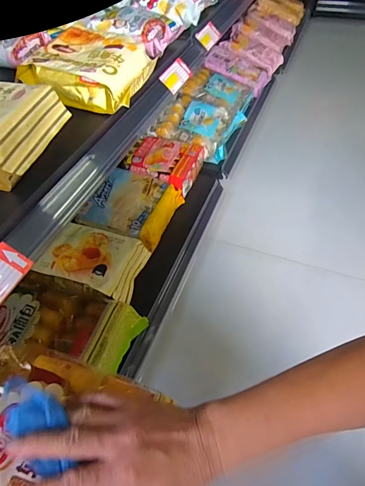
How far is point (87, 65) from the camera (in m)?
0.496
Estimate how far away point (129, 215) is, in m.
0.738
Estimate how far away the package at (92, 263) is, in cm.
67.4
